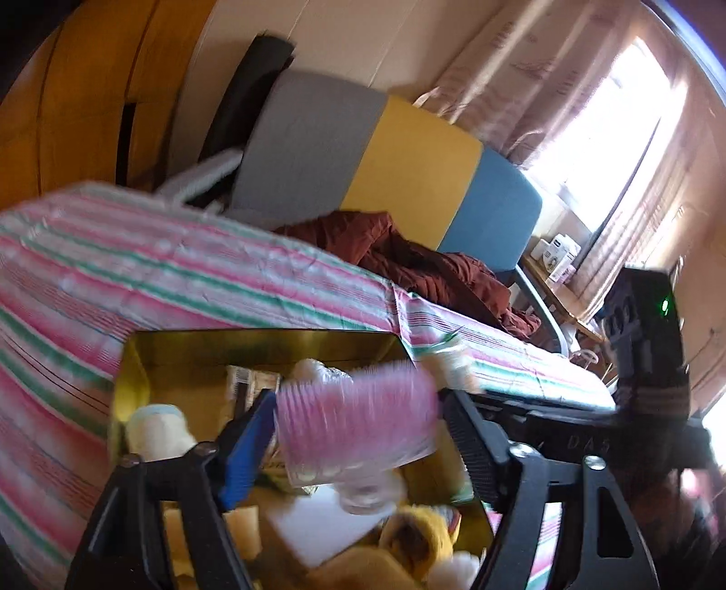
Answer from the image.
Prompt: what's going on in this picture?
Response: a black gripper holds a blurry pink and white object over a gold-coloured bin of assorted items on a striped cloth, with a chair and a curtained window behind.

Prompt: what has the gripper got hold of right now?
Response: a blurry pink and white object

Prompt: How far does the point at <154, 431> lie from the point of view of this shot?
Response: around 14 centimetres

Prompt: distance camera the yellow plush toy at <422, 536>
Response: around 15 centimetres

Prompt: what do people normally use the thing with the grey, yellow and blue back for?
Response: sitting on

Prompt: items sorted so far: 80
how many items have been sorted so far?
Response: 80 items

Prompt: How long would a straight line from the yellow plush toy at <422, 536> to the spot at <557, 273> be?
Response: around 145 centimetres

